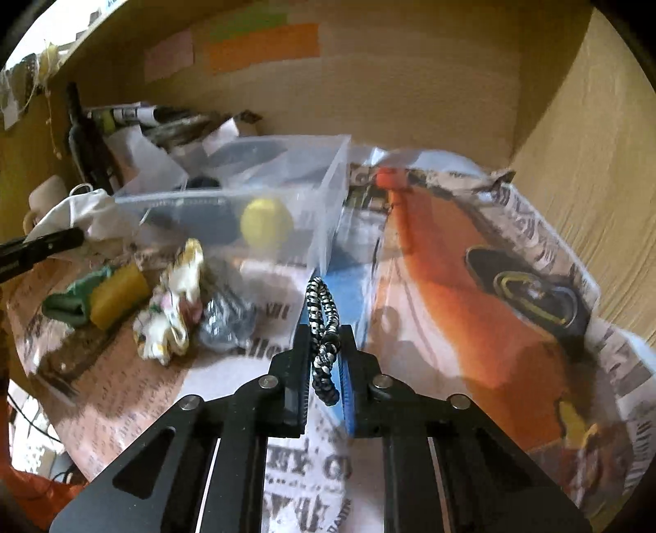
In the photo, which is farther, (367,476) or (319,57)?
(319,57)

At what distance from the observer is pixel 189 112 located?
352 mm

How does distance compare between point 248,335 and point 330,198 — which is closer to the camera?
point 248,335

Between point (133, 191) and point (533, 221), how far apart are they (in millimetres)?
513

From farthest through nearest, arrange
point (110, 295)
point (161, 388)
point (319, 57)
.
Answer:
1. point (319, 57)
2. point (110, 295)
3. point (161, 388)

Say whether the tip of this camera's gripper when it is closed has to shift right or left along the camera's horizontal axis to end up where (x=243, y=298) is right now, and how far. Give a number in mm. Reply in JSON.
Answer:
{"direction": "left", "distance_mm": 51}

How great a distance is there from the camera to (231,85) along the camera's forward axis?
0.34 metres

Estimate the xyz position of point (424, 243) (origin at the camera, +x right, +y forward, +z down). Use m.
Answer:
(0.104, 0.240, -0.029)

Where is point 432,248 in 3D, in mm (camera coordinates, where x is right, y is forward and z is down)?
(110, 233, -23)

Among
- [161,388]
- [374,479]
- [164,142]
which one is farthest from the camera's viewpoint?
[164,142]

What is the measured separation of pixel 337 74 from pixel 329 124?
3.46 inches

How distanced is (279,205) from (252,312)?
7.9 centimetres

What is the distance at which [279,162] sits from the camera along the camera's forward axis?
0.33 metres

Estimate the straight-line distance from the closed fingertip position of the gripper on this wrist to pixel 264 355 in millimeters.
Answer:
49

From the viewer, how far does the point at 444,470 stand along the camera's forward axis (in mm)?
50

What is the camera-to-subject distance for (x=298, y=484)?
3.50 inches

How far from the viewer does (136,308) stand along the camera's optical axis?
184 millimetres

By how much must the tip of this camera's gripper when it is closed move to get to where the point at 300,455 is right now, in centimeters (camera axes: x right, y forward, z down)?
(-1.1, -2.8, 5.4)

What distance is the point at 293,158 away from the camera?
12.38 inches

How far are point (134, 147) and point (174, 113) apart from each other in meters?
0.09

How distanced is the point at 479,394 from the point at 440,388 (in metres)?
0.03

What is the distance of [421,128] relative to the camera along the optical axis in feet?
1.06

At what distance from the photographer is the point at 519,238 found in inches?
9.60

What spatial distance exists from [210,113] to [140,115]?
0.14 m

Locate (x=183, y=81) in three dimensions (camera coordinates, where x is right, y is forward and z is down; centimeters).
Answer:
(-26.9, 33.2, -36.9)

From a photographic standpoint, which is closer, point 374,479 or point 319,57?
point 374,479

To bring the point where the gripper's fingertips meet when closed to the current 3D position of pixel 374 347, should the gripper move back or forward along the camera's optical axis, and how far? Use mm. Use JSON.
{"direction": "forward", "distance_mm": 25}
